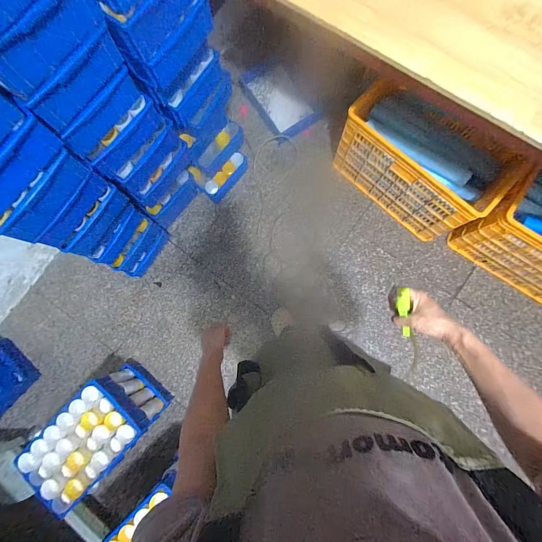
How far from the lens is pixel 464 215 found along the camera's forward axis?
3.414 ft

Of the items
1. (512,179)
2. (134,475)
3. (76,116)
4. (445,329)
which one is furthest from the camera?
(134,475)

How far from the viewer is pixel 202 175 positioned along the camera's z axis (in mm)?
1307

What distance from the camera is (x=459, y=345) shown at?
1.460 ft

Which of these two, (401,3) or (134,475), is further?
(134,475)

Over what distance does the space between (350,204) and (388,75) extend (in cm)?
53.4

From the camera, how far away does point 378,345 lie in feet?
4.237

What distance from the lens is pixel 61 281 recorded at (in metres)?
1.369

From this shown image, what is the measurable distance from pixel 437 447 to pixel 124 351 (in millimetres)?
1384

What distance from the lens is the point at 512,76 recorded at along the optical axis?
0.667 m

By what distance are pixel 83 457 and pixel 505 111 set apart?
160.3 centimetres

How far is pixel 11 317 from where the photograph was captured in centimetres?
133.0

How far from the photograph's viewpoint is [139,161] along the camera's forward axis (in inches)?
37.12

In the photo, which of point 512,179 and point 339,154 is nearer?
point 512,179

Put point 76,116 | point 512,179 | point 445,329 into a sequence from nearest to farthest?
1. point 445,329
2. point 76,116
3. point 512,179

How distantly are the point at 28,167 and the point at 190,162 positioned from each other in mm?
642

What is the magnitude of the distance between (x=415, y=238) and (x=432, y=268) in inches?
6.34

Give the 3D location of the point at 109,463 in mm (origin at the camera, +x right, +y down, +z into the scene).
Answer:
(-549, 655, 947)

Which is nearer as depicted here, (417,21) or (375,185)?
(417,21)

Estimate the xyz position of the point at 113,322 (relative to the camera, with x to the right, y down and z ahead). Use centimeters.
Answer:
(-75.7, 24.9, 134.1)

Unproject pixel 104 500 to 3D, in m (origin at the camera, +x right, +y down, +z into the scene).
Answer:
(-0.694, 0.961, 1.165)

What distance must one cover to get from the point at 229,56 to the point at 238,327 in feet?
4.546

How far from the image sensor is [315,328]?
4.247 feet
